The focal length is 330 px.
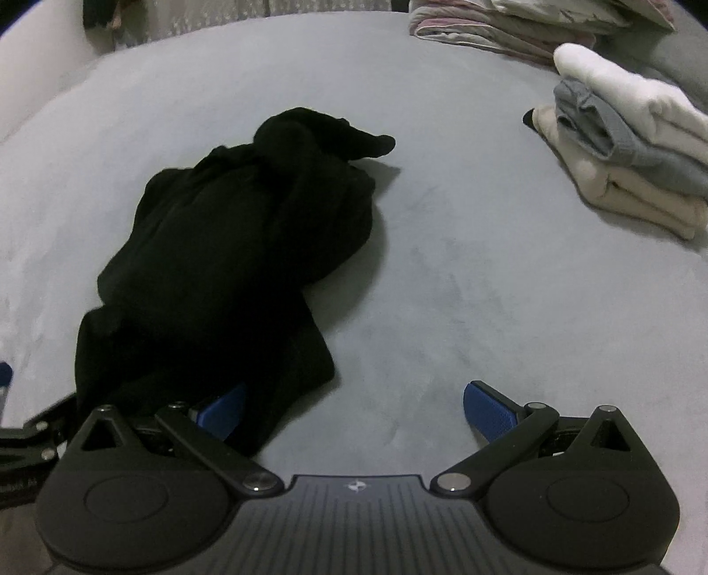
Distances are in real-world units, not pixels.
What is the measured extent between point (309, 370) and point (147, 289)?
80 millimetres

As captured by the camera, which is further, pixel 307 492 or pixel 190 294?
pixel 190 294

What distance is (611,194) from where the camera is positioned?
8.59 inches

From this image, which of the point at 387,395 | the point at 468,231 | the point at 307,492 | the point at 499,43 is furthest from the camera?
the point at 499,43

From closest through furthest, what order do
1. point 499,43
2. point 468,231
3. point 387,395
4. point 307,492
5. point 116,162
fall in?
point 307,492, point 387,395, point 468,231, point 116,162, point 499,43

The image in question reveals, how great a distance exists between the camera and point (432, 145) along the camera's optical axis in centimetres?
26.7

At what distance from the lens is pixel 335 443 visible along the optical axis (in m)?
0.134

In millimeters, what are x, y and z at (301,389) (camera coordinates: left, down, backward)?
(24, 37, -144)

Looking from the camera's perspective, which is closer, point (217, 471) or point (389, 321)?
point (217, 471)

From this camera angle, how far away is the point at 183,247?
0.409ft

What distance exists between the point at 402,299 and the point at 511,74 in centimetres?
55.7

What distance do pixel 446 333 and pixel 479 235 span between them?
81 mm

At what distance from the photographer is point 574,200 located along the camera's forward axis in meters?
0.238

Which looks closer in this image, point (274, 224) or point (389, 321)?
point (274, 224)

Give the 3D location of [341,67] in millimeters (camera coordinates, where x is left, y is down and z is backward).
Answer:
(21, -363, -401)

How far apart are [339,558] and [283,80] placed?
0.493m

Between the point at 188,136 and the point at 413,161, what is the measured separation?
238 millimetres

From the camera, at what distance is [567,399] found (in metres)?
0.142

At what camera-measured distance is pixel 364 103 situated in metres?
0.318

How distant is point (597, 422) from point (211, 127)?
0.390 m

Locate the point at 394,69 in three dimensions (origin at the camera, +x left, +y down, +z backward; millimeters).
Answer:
(-58, -357, -399)

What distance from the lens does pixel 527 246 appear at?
0.662 feet

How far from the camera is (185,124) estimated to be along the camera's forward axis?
306 millimetres
